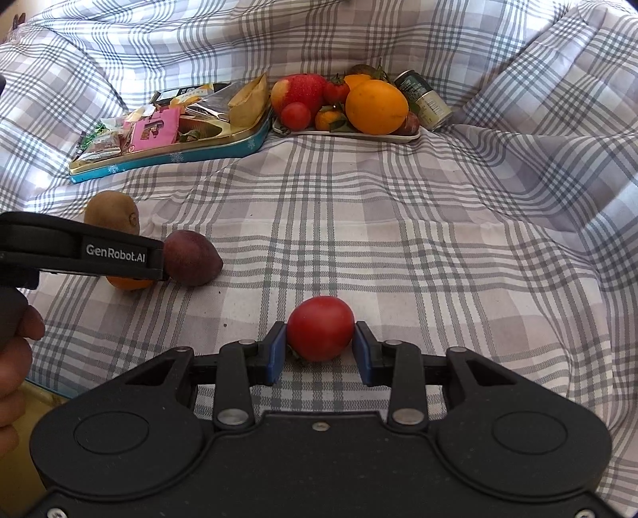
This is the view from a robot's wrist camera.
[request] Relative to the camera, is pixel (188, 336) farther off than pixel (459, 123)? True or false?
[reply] false
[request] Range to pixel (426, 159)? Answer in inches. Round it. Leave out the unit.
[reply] 12
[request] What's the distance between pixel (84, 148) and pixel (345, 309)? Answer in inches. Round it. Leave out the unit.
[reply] 17
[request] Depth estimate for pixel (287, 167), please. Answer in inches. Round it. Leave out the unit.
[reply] 12
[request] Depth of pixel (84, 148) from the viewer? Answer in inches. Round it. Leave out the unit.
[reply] 12
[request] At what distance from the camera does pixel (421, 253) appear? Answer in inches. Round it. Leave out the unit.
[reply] 8
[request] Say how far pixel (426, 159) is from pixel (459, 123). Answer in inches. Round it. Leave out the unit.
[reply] 5
